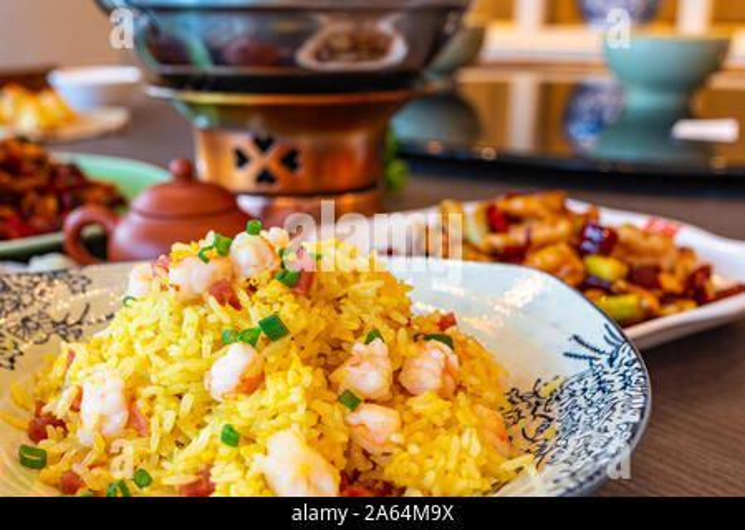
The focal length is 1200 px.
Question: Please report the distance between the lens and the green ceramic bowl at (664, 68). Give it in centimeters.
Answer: 126.4 cm.

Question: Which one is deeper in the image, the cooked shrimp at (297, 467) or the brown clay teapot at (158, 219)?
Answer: The brown clay teapot.

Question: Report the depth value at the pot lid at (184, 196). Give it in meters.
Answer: 0.717 m.

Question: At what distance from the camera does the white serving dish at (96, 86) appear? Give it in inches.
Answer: 54.3 in.

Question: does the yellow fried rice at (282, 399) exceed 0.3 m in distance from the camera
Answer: Yes.

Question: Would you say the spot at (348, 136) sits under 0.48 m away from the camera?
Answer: No.

